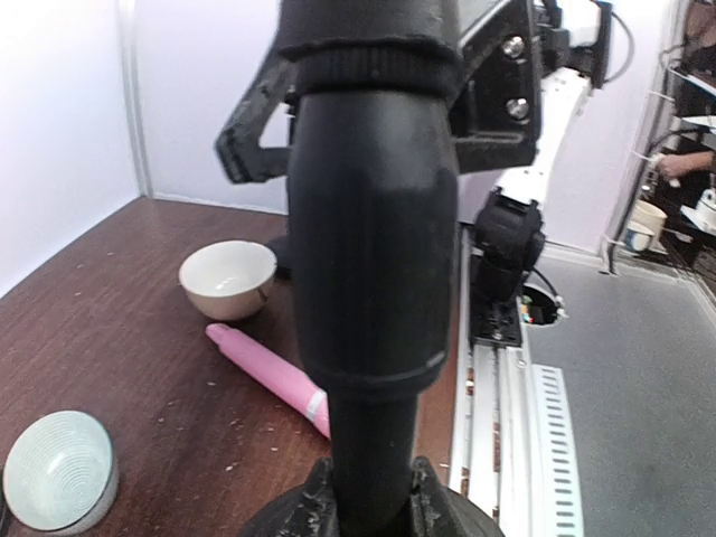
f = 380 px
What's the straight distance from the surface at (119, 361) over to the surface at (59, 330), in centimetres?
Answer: ~13.1 centimetres
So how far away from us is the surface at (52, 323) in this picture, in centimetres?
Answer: ~39.3 centimetres
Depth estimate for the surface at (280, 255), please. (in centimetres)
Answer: ~54.2 centimetres
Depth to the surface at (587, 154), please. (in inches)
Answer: ~21.8 inches
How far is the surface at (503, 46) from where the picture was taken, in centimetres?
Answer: ~9.3 centimetres
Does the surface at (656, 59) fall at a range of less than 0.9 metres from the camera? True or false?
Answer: true
